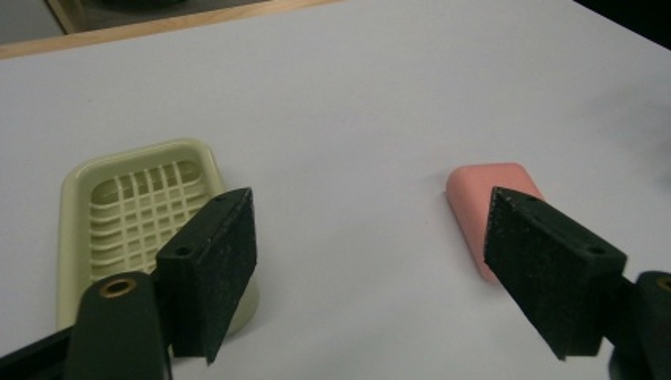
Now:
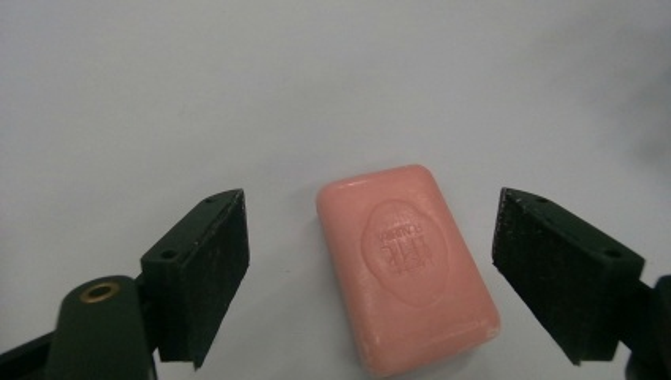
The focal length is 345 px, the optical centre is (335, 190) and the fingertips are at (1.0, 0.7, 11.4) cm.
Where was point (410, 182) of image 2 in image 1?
[513, 172]
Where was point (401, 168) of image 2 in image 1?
[506, 163]
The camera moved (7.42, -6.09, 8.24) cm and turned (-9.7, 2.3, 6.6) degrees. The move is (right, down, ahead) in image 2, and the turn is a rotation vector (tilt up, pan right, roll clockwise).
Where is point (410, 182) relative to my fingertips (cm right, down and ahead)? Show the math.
Same point in image 1: (513, 172)
Lens distortion: small
Corrected for the turn = (513, 172) rotated by (9.7, -2.3, -6.6) degrees = (494, 93)
Disparity in y = 93 - 182 = -89 px
Pixels from centre = 93 - 190 = -97 px
Depth = (focal length × move down - pixels from centre × move ahead) / disparity = (345 × (-6.09) - (-97) × 8.24) / (-89) = (-2101.05 - (-799.28)) / (-89) = -1301.77 / (-89) = 14.6 cm
Right of the camera = (x - centre x) × depth / focal length = (410 - 335) × 14.6 / 345 = 3.2 cm
Down from the camera = (y - centre y) × depth / focal length = (182 - 190) × 14.6 / 345 = -0.3 cm
From the fingertips = (right, down, depth) - fingertips = (3.2, -0.3, 14.6) - (1.0, 0.7, 11.4) = (2.2, -1.0, 3.2) cm
Between the fingers? no
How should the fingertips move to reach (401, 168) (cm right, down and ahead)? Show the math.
Same point in image 1: (506, 163)
Lens distortion: small
Corrected for the turn = (506, 163) rotated by (9.7, -2.3, -6.6) degrees = (487, 85)
Disparity in x = 487 - 401 = 86 px
Pixels from centre = 487 - 335 = 152 px
Depth = (focal length × move right - pixels from centre × move ahead) / disparity = (345 × 7.42 - 152 × 8.24) / 86 = (2559.9 - 1252.48) / 86 = 1307.42 / 86 = 15.2 cm
Right of the camera = (x - centre x) × depth / focal length = (401 - 335) × 15.2 / 345 = 2.9 cm
Down from the camera = (y - centre y) × depth / focal length = (168 - 190) × 15.2 / 345 = -1.0 cm
From the fingertips = (right, down, depth) - fingertips = (2.9, -1.0, 15.2) - (1.0, 0.7, 11.4) = (1.9, -1.7, 3.8) cm
Between the fingers? no
